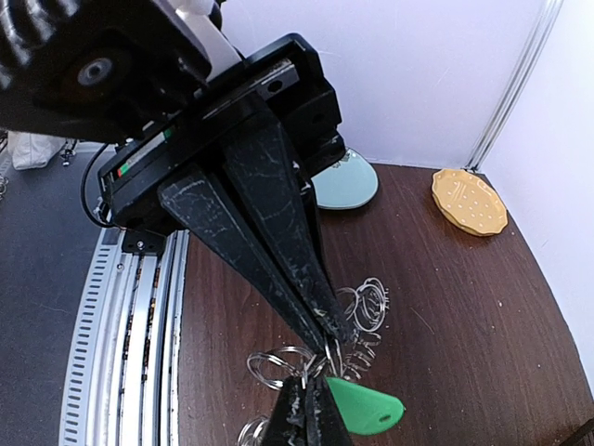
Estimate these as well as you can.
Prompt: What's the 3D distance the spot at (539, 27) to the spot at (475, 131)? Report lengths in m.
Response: Around 0.323 meters.

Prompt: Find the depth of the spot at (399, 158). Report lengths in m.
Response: Around 0.755 meters.

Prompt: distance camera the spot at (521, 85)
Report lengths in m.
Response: Around 0.580 meters.

